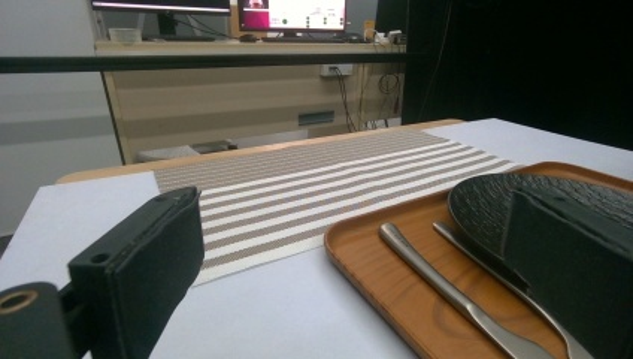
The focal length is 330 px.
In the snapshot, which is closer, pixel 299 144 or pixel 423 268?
pixel 423 268

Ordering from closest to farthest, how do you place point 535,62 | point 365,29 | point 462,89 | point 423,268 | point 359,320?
point 359,320 → point 423,268 → point 535,62 → point 462,89 → point 365,29

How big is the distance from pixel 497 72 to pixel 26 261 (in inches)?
62.97

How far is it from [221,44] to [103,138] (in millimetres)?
593

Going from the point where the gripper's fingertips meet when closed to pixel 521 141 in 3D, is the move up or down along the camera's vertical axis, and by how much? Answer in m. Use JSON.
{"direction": "up", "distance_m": 0.072}

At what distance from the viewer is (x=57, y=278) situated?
8.94 inches

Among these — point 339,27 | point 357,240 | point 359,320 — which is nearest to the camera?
point 359,320

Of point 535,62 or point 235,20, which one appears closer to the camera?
point 535,62

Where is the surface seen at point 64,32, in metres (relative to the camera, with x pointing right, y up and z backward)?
(-0.829, 0.481, -1.056)

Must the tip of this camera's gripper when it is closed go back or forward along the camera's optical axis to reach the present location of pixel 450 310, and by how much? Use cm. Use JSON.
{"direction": "forward", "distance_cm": 9.1}

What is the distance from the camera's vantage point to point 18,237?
0.27 meters

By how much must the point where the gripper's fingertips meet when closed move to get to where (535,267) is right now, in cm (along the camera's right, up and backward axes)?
(4.5, -1.5, 3.3)

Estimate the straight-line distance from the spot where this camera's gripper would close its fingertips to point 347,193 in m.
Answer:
0.25

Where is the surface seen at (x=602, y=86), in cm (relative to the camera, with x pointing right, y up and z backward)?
(82.2, 26.7, -92.8)

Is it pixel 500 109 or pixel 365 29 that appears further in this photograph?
pixel 365 29

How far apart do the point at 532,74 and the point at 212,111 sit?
4.223 ft

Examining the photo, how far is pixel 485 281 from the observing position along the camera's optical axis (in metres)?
0.23

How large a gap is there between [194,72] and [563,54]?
1349mm

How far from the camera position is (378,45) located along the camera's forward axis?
1.76m

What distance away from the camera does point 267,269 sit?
0.24 meters

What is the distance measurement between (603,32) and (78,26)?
162.4 cm

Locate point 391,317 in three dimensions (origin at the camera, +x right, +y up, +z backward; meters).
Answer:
(0.043, -0.081, -0.187)

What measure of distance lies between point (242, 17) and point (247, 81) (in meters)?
0.43

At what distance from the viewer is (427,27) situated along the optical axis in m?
1.45

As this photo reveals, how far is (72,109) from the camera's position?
1146mm

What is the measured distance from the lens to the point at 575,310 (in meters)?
0.07

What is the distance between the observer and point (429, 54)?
58.12 inches
